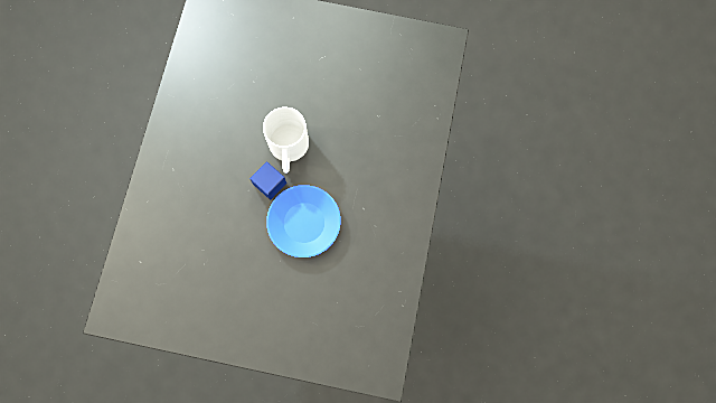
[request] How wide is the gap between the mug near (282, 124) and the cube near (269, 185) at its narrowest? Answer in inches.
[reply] 0.3 inches
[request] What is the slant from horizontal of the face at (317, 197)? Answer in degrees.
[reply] 32°
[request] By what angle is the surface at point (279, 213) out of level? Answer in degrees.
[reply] 32°
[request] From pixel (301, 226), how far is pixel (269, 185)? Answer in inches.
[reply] 4.1 inches
